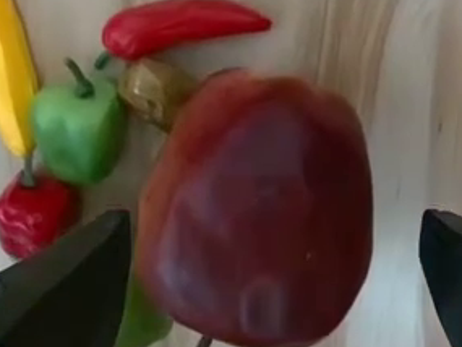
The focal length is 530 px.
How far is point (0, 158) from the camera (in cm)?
20.1
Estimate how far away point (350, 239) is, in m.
0.133
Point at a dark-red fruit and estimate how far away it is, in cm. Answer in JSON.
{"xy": [258, 208], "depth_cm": 12.7}
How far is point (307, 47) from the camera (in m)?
0.171
